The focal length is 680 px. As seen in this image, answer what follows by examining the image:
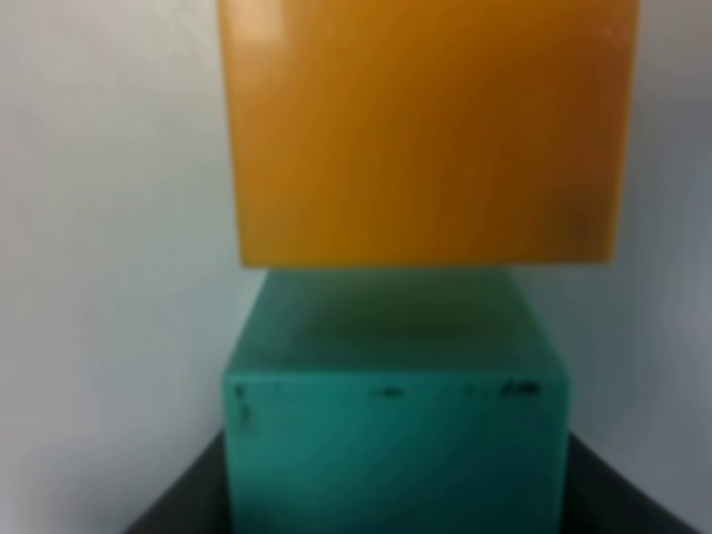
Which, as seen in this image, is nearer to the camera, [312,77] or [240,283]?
[312,77]

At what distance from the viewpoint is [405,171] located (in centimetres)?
7.1

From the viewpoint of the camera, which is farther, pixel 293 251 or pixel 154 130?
pixel 154 130

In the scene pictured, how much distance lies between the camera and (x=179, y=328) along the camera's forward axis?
10.7 cm

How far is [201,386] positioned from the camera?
0.11 meters

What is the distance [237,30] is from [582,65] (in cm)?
3.4

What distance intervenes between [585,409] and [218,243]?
67 millimetres

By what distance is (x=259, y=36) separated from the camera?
66 mm

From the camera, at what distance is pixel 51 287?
10.4 centimetres

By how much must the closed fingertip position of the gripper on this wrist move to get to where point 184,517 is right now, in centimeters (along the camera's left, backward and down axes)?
(2.6, 2.6, 0.5)

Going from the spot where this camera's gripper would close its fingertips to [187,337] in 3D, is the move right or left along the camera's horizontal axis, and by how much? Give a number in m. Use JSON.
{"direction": "left", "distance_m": 0.029}

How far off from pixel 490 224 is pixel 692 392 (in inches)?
2.55

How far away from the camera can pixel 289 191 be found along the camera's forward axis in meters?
0.07

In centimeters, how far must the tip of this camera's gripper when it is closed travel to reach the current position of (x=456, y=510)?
3.3

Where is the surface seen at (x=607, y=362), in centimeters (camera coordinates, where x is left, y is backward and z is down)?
(-4.1, -11.3, 1.6)

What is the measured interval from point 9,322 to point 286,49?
2.67 inches

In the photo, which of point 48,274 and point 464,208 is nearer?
point 464,208

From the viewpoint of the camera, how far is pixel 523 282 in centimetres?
10.9

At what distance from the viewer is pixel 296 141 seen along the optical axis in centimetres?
7.0

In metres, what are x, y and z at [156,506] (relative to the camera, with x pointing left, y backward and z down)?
(0.029, -0.099, 0.034)

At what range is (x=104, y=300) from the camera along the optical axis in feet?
0.34

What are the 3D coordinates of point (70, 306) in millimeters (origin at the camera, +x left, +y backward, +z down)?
(44, -105, 6)

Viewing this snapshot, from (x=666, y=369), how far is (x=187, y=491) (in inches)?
3.08

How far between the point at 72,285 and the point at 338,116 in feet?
0.19
